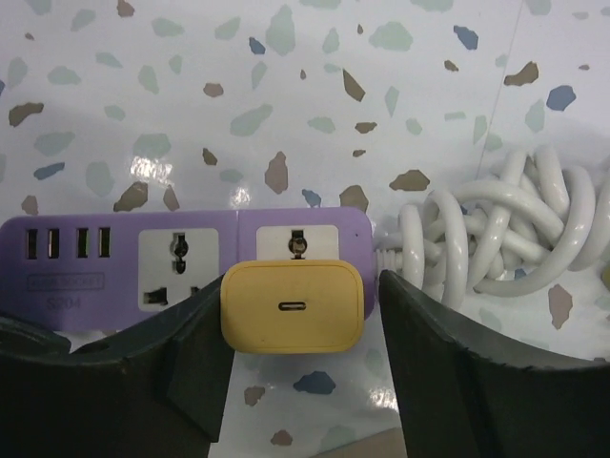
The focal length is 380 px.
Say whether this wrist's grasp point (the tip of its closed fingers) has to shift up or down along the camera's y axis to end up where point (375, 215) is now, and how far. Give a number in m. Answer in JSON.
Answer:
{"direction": "up", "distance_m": 0.028}

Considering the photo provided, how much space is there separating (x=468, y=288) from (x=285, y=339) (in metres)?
0.091

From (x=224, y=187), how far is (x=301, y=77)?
0.226 feet

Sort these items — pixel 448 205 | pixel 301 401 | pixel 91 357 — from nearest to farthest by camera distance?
1. pixel 91 357
2. pixel 448 205
3. pixel 301 401

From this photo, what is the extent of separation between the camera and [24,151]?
0.191m

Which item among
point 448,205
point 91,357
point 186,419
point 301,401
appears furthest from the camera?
point 301,401

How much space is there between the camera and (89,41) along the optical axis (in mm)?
195

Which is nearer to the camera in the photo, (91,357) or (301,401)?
(91,357)

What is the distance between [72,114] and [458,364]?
0.697 feet

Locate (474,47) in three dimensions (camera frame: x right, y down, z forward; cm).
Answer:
(8.4, -9.7, 19.2)

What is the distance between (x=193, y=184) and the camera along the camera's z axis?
18.8cm

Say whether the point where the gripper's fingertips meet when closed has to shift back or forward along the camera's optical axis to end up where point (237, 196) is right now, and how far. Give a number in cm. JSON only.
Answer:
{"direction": "forward", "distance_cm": 3.8}

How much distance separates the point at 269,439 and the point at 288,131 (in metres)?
0.151

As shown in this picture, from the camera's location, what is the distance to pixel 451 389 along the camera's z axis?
0.247 ft

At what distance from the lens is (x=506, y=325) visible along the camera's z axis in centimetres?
18.1

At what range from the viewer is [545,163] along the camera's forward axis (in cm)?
15.5

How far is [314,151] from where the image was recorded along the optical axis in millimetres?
189

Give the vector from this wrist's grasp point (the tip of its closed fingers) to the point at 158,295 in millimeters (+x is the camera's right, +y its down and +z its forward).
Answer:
(-61, 7, 3)

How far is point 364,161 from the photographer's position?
0.617ft

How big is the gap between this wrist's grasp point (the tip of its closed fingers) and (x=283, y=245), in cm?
1.7

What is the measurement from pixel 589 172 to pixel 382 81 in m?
0.114

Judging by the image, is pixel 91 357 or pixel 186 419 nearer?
pixel 91 357

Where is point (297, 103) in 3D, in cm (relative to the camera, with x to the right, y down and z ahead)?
(-0.7, -6.7, 19.1)

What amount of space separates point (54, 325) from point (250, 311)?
0.093 meters

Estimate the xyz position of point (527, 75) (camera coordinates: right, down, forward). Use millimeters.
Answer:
(111, -82, 191)

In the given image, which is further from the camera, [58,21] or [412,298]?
[58,21]

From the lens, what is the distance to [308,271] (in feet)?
0.400
